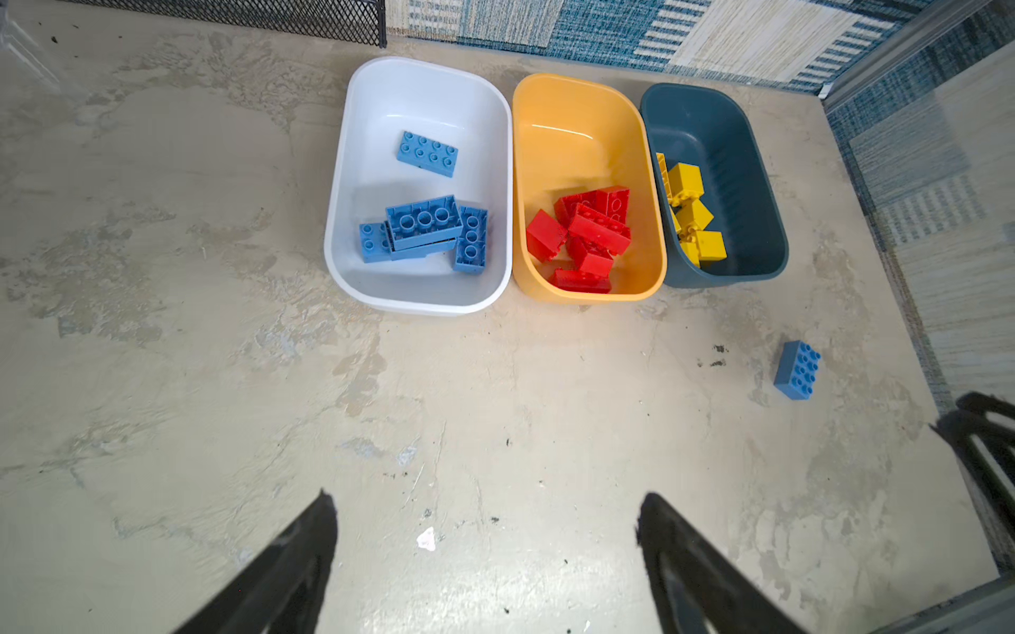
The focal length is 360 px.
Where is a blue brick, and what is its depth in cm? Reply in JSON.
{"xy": [424, 152], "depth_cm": 39.7}
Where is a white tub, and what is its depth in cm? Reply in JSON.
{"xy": [431, 100], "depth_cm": 39.6}
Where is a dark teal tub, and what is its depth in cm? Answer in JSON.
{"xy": [695, 124], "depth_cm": 49.8}
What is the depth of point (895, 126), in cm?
58.5
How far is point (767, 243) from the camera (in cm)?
43.7
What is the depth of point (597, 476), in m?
0.366
